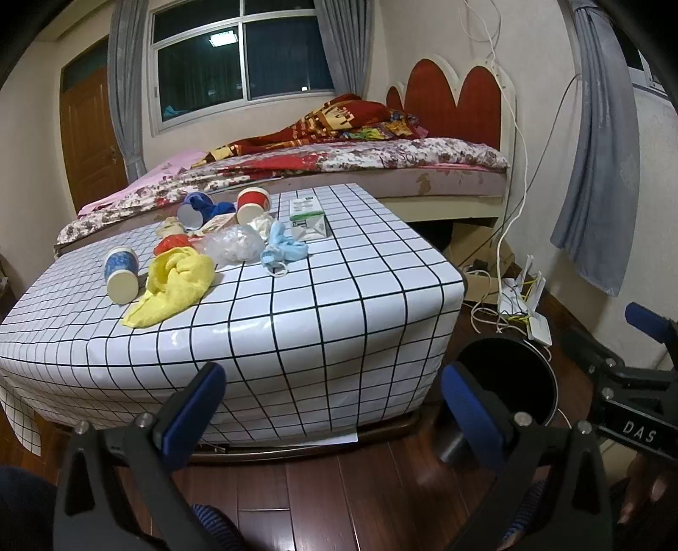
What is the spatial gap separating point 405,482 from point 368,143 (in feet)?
4.574

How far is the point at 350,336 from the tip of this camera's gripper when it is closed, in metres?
0.130

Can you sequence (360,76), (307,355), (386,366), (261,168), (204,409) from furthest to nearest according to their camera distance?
(360,76), (261,168), (386,366), (307,355), (204,409)

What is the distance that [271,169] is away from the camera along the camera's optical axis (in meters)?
0.703

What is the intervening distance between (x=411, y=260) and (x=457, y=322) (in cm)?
62.6

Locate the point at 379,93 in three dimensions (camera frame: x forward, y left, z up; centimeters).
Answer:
(172.7, -41.0, 166.9)

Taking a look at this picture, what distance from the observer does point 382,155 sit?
74.2 centimetres

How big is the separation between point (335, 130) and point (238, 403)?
155.9cm

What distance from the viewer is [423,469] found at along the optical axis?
441 mm

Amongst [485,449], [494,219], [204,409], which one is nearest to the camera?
[485,449]

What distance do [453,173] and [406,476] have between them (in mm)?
932

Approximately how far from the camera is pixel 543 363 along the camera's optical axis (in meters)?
0.362

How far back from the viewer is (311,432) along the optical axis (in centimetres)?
39.1

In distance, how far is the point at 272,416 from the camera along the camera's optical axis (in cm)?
33.8

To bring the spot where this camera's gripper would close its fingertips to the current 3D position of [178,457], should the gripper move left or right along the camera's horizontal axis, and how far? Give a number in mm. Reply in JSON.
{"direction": "left", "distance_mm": 51}

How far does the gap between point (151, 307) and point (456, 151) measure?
1008mm

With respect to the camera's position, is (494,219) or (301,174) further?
(494,219)

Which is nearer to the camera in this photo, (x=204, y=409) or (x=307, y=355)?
(x=204, y=409)

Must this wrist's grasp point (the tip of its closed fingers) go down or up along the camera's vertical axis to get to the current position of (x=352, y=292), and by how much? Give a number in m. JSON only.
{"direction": "up", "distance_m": 0.031}

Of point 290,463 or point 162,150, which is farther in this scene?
point 162,150

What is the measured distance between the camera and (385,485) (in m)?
0.424

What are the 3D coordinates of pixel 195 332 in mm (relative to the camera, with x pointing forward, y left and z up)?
(241, 141, -46)

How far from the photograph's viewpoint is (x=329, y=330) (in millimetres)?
252

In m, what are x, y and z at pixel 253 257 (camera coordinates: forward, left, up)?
(0.343, 0.107, 0.044)

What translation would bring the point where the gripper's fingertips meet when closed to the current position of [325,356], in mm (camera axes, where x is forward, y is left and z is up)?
(136, 5, -36)

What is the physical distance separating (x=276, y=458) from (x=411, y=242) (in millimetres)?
488

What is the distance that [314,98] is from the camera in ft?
5.706
